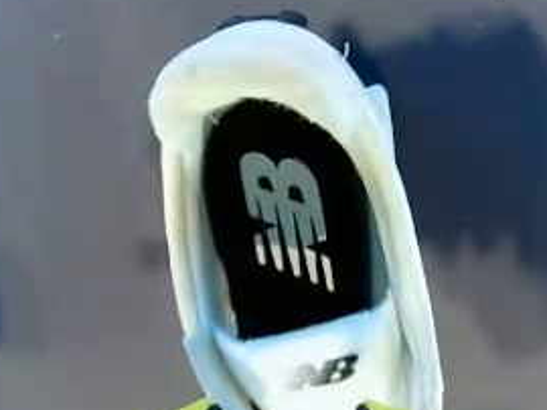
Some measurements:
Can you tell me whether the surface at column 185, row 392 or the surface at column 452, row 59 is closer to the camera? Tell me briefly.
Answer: It looks like the surface at column 452, row 59 is nearer.
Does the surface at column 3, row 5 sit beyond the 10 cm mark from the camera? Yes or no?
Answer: Yes.
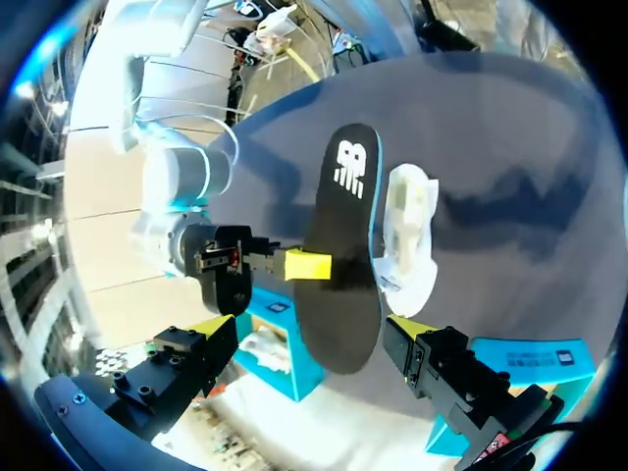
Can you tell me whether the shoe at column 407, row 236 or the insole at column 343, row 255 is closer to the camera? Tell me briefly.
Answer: It looks like the insole is nearer.
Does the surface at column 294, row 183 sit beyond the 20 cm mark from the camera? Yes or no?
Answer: Yes.
